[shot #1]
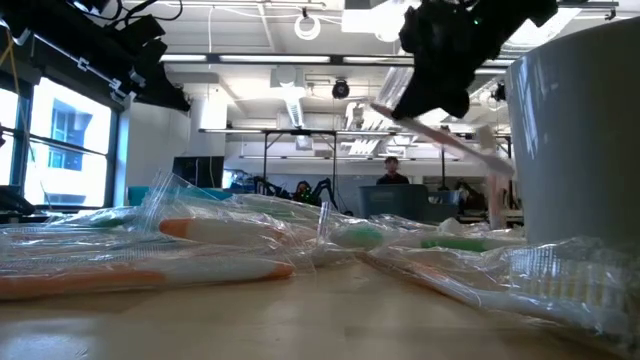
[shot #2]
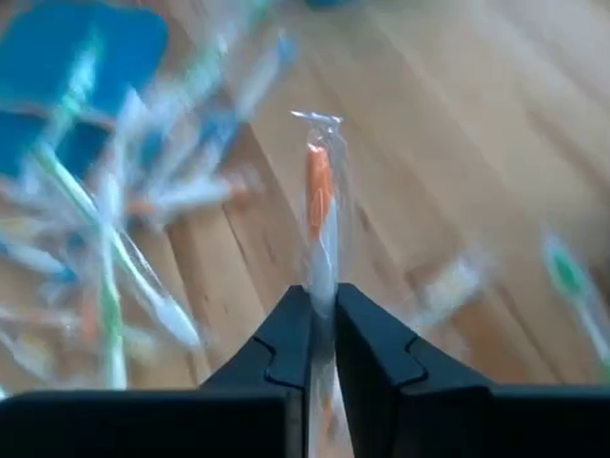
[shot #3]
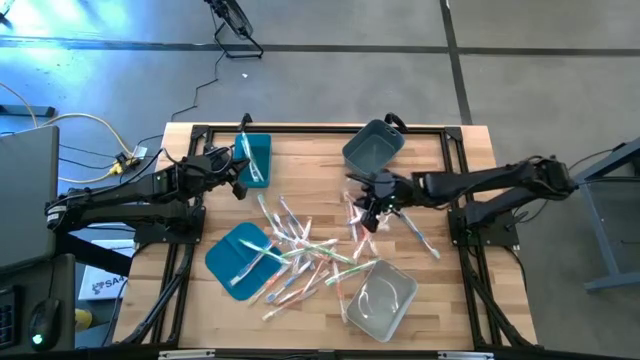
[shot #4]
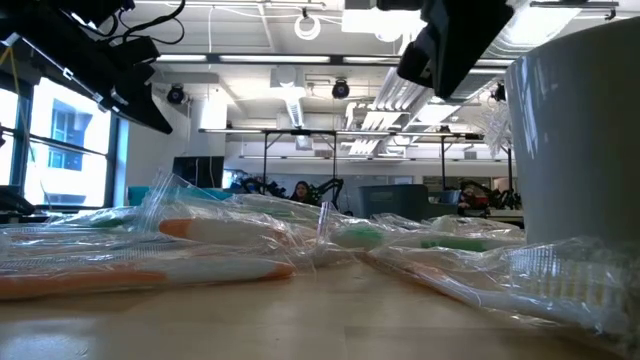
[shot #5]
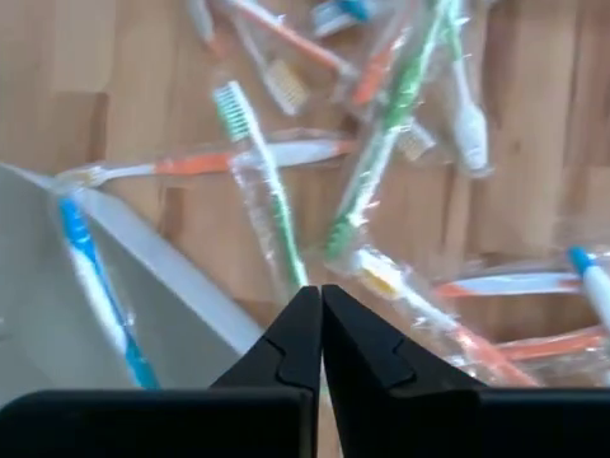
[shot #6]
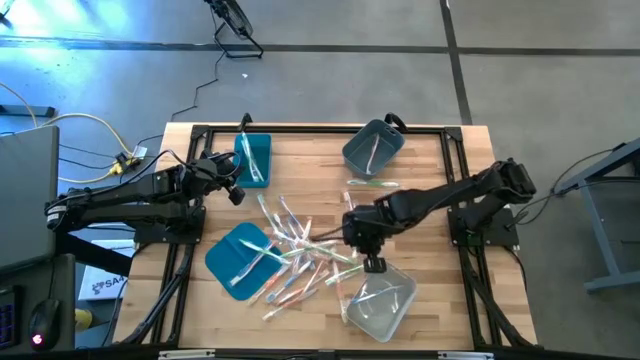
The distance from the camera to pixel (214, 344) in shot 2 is 10.1 in.
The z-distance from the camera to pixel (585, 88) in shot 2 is 11.9 in.
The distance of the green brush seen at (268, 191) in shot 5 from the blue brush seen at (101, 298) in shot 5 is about 4.1 in.
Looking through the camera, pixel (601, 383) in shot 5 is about 8.7 in away.
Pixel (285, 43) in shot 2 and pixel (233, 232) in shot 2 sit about 7.1 in from each other.
